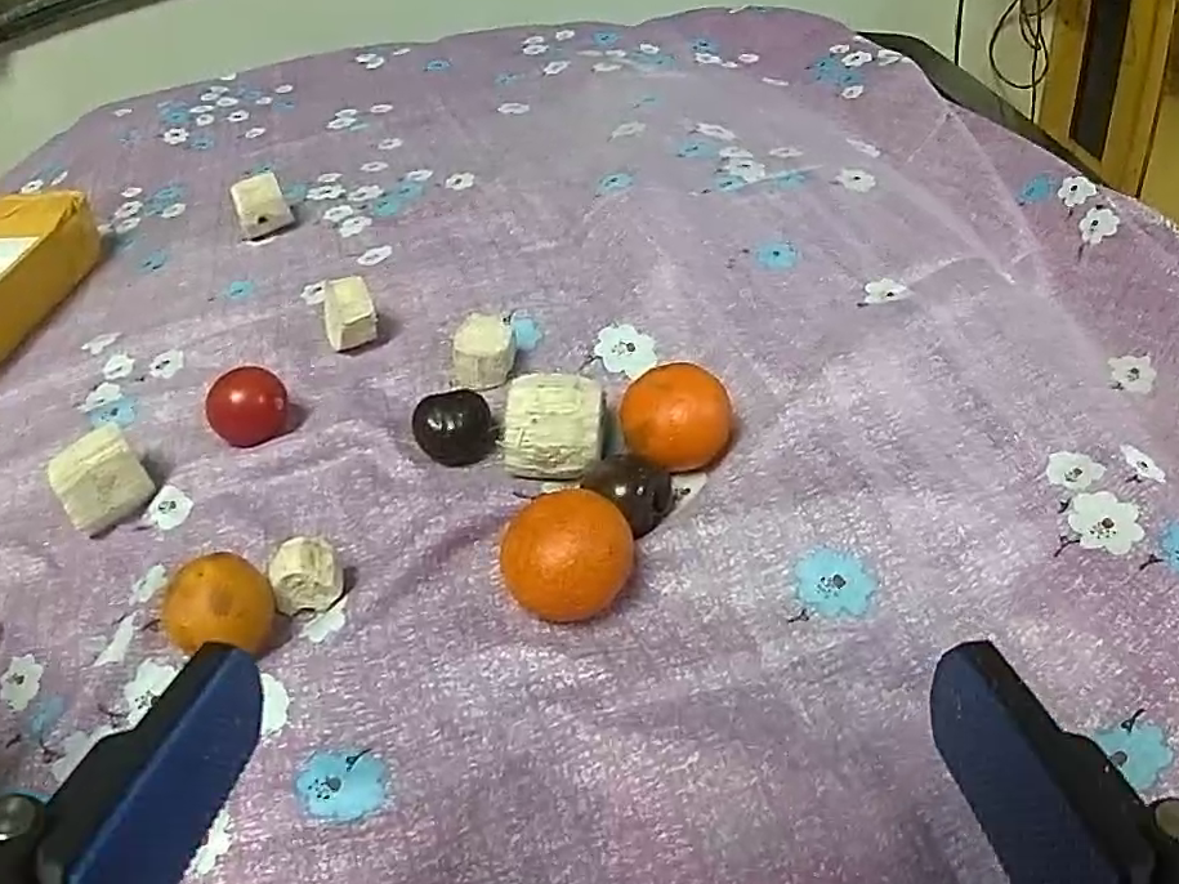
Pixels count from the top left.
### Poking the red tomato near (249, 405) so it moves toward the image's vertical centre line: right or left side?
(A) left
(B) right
A

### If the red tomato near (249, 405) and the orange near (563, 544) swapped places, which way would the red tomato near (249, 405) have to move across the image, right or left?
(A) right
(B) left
A

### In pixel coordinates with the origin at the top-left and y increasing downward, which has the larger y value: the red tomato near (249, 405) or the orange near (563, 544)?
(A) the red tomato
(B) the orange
B

